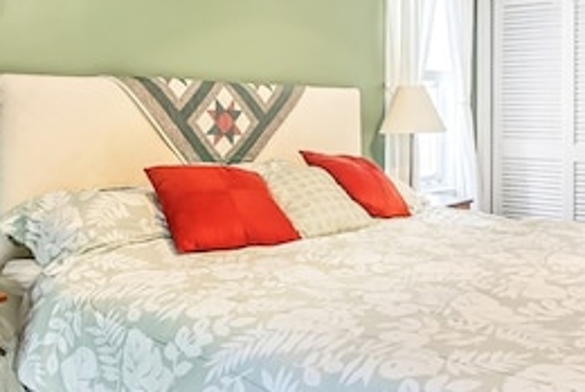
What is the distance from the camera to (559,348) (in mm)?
1366

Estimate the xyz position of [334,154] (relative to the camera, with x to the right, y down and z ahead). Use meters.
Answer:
(0.24, -0.23, 3.65)

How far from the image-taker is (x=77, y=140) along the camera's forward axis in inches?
109

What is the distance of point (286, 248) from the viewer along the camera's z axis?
252 centimetres

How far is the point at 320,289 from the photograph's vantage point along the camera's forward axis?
6.37 ft

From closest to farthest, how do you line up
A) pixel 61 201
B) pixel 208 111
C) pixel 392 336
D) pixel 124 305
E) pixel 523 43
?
pixel 392 336, pixel 124 305, pixel 61 201, pixel 208 111, pixel 523 43

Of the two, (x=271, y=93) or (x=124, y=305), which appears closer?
(x=124, y=305)

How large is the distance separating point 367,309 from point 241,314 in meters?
0.31

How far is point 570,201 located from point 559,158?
1.07 feet

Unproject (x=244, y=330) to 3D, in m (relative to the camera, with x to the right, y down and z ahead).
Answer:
(-0.10, 0.30, 1.68)

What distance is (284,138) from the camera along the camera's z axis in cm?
350

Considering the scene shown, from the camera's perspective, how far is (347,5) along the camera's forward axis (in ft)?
13.1

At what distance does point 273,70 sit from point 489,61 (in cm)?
220

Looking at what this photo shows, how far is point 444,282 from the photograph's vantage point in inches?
76.2

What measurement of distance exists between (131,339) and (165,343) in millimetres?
144

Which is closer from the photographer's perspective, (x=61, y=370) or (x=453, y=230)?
(x=61, y=370)

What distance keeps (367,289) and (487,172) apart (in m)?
3.58

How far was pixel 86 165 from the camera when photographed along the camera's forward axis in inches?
110

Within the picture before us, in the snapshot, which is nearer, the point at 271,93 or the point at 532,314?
the point at 532,314

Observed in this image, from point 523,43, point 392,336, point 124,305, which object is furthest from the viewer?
point 523,43

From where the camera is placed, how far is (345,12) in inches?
157

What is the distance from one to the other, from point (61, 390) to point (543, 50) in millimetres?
3977

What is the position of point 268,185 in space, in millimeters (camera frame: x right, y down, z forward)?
(-81, -51, 2864)
